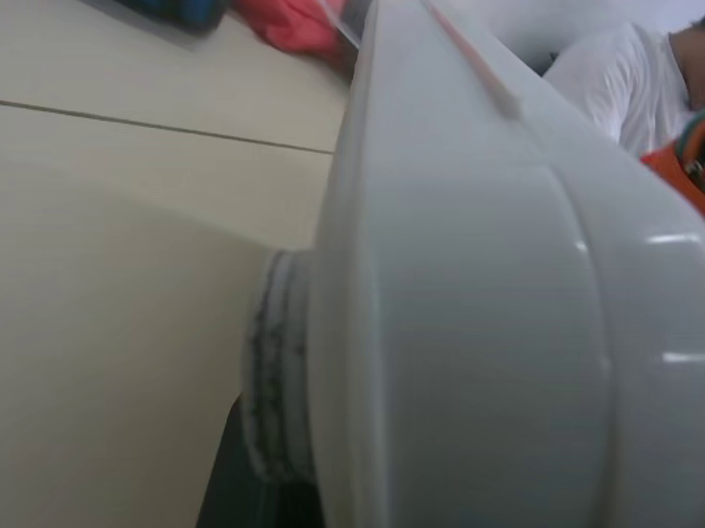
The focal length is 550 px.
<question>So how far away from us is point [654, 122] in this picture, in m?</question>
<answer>0.908m</answer>
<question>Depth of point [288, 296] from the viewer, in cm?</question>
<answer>5.8cm</answer>
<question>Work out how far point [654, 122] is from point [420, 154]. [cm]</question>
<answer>101.0cm</answer>
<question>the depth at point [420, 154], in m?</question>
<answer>0.066m</answer>
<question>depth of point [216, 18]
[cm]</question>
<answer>39.6cm</answer>
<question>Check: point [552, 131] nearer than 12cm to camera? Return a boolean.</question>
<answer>true</answer>
